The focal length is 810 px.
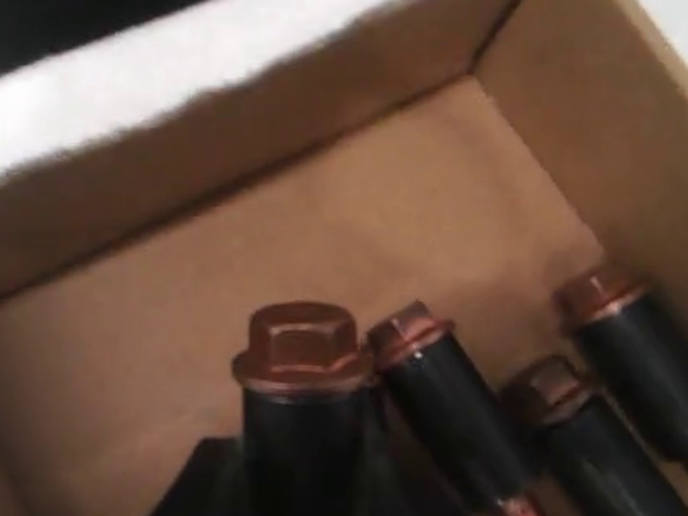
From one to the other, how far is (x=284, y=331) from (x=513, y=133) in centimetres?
12.3

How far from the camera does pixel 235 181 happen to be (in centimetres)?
18.8

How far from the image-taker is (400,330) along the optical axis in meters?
0.168

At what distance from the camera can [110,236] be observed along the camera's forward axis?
0.176m

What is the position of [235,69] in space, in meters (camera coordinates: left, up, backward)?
(0.028, 0.048, -0.204)

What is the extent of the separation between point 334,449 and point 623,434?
95 millimetres

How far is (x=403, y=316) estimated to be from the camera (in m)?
0.170

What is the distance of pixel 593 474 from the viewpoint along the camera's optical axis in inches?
6.69

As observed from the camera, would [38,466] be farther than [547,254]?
No

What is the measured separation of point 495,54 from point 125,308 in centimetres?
10.5

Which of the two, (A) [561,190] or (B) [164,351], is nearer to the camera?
(B) [164,351]

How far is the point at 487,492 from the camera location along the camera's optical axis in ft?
0.537

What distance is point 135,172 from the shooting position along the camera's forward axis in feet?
0.515

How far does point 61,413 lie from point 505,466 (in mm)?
92

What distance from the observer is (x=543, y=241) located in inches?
7.81

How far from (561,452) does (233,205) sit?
0.295 feet

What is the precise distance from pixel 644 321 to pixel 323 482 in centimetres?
10.3

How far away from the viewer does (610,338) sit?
176 mm

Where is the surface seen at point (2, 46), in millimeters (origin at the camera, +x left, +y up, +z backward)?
(84, 52, -196)

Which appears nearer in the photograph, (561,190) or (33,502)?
(33,502)

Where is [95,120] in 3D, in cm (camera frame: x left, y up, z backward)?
(6.0, 3.3, -19.3)
